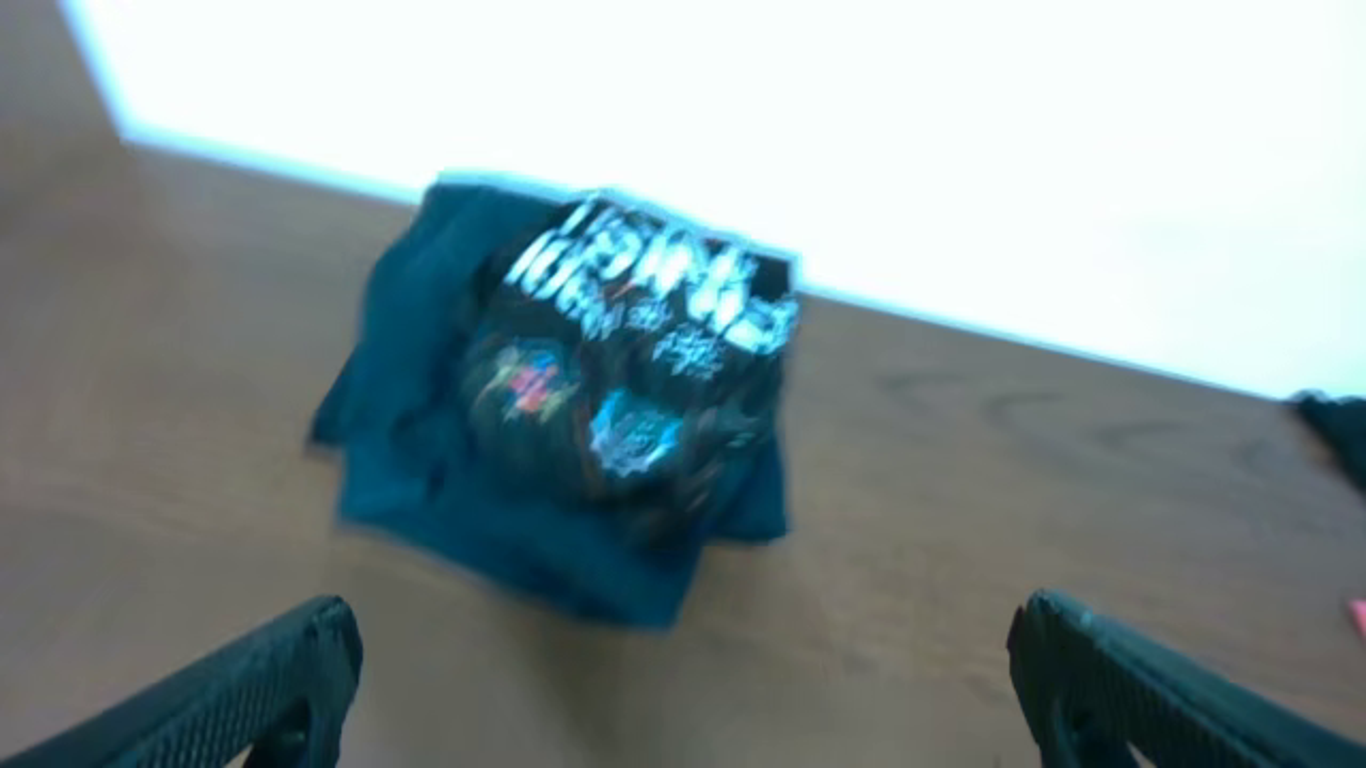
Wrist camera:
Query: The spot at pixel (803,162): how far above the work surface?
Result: Roughly 0.127 meters.
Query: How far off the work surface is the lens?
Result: Roughly 0.411 meters.
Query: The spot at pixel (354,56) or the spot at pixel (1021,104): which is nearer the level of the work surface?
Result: The spot at pixel (354,56).
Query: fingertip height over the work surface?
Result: Roughly 0.318 meters.
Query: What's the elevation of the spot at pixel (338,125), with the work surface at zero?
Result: Roughly 0.064 meters.
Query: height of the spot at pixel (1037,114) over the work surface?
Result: Roughly 0.208 meters.
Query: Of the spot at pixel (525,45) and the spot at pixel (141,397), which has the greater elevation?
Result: The spot at pixel (525,45).
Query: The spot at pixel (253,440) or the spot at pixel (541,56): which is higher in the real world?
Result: The spot at pixel (541,56).
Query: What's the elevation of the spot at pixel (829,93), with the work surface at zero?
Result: Roughly 0.186 meters.
